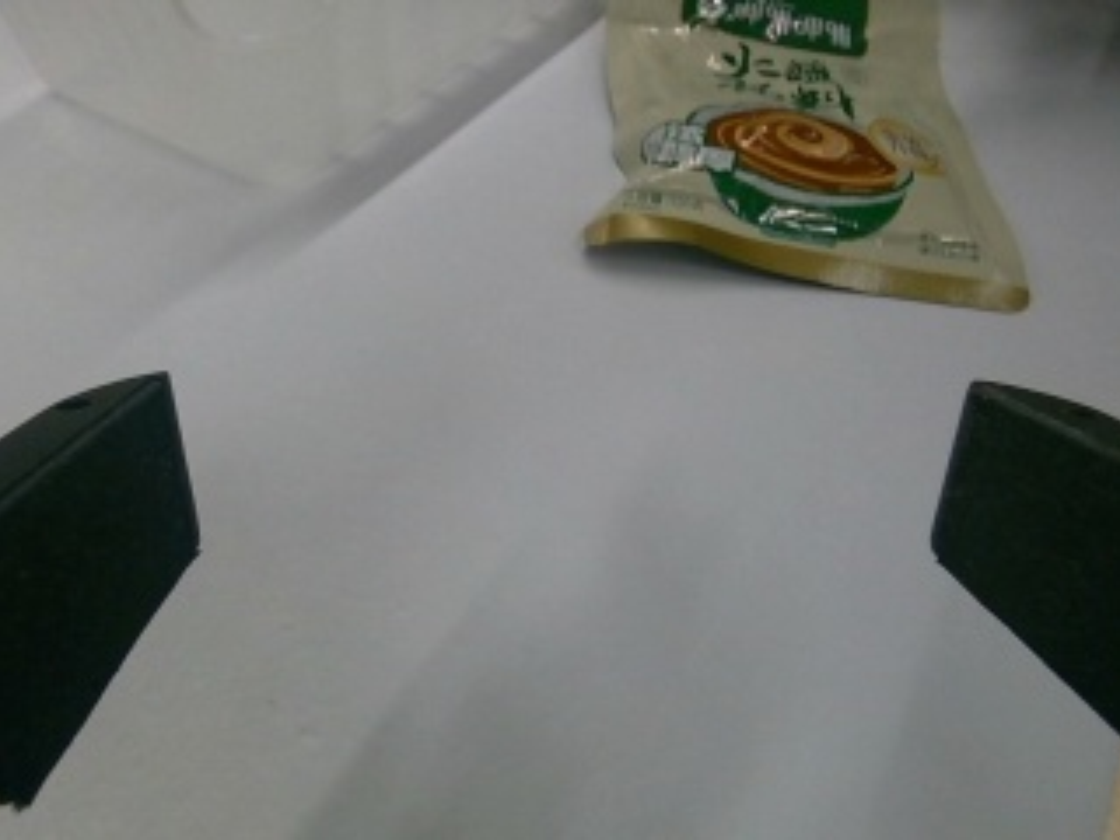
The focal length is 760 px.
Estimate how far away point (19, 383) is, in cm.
19.4
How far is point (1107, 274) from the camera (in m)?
0.221
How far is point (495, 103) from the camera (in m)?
0.278
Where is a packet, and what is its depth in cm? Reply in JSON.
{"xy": [796, 162], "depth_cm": 22.4}
